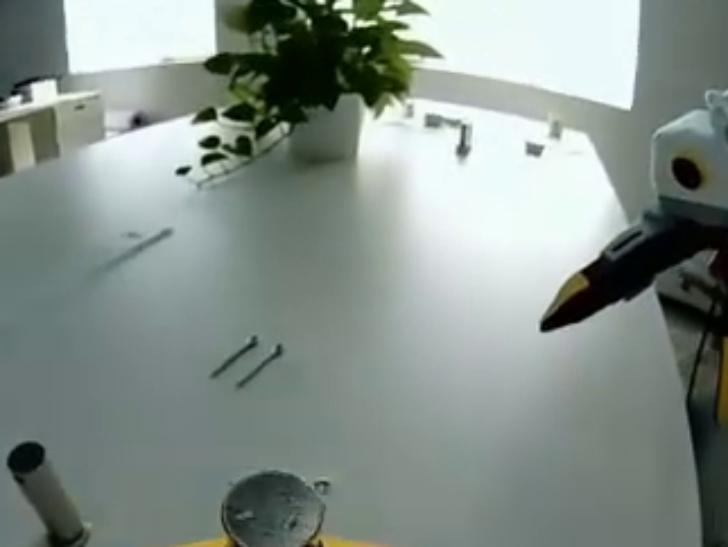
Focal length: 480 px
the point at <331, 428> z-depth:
285 mm
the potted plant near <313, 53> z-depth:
756 mm
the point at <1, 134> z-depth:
2840 mm
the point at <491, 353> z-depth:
373 mm
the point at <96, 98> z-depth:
2739 mm
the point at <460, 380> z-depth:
339 mm
